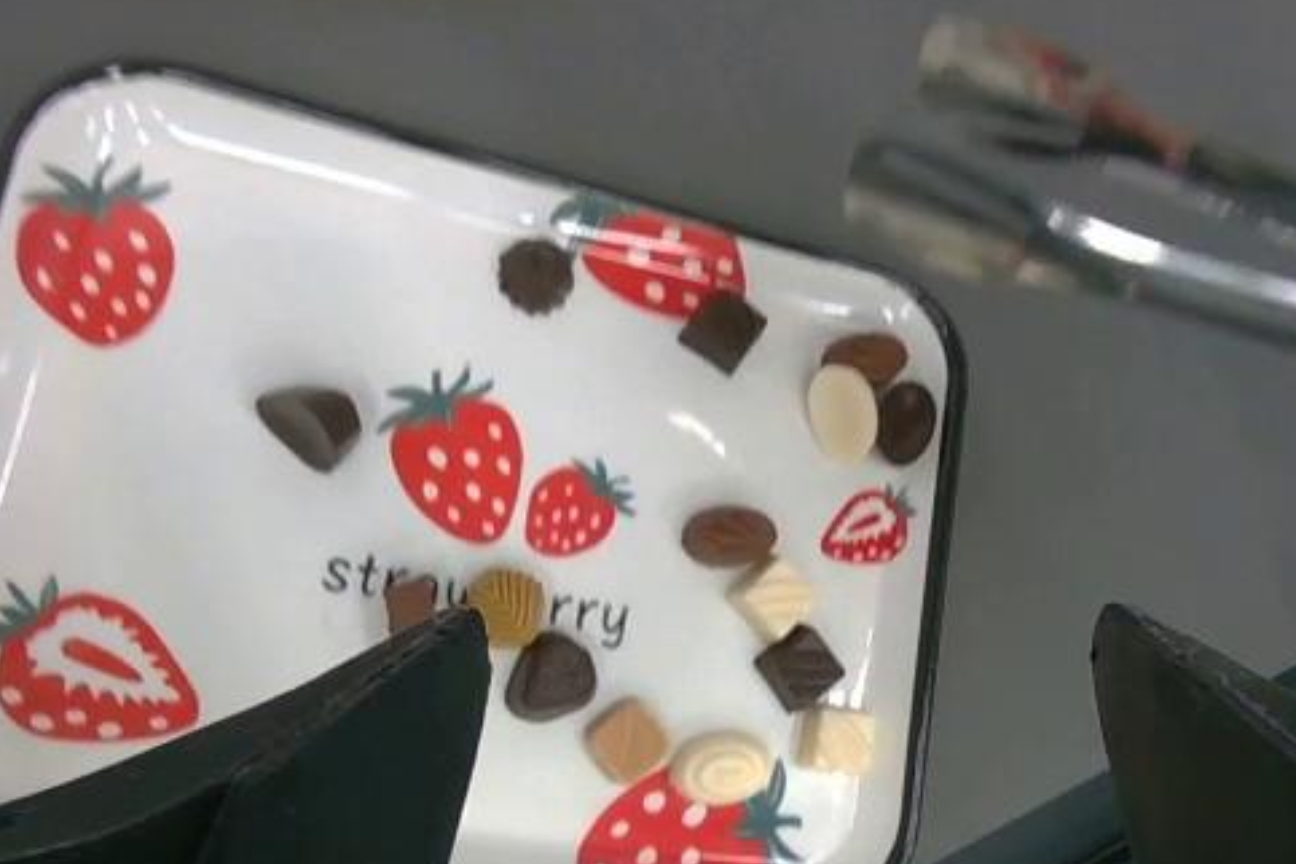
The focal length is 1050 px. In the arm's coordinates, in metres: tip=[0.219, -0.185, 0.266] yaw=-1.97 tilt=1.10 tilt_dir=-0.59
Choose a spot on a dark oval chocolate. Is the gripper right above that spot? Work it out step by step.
Dark oval chocolate: pixel (908, 403)
Where the gripper would land: (557, 675)
Error right in the image ≈ 0.137 m
Error up in the image ≈ 0.111 m
Image right, in the arm's axes = (cos(yaw), sin(yaw)) = (cos(-1.97), sin(-1.97)) = (-0.389, -0.921)
Image up, in the arm's axes = (-sin(yaw), cos(yaw)) = (0.921, -0.389)
Move = error right · image right + error up · image up = 0.137 · (-0.389, -0.921) + 0.111 · (0.921, -0.389) = (0.049, -0.169) m
New position = tip + move = (0.219, -0.185) + (0.049, -0.169) = (0.268, -0.354) m
Length of the move = √(0.049² + (-0.169)²) = 0.176 m
Lined up (within 0.02 m)? 0.176 ≥ 0.02, so no
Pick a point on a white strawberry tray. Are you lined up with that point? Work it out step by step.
White strawberry tray: pixel (138, 570)
Where the gripper would land: (557, 675)
Error right in the image ≈ -0.136 m
Error up in the image ≈ 0.033 m
Image right, in the arm's axes = (cos(yaw), sin(yaw)) = (cos(-1.97), sin(-1.97)) = (-0.389, -0.921)
Image up, in the arm's axes = (-sin(yaw), cos(yaw)) = (0.921, -0.389)
Move = error right · image right + error up · image up = -0.136 · (-0.389, -0.921) + 0.033 · (0.921, -0.389) = (0.083, 0.112) m
New position = tip + move = (0.219, -0.185) + (0.083, 0.112) = (0.302, -0.073) m
Length of the move = √(0.083² + 0.112²) = 0.139 m
Lined up (within 0.02 m)? 0.139 ≥ 0.02, so no
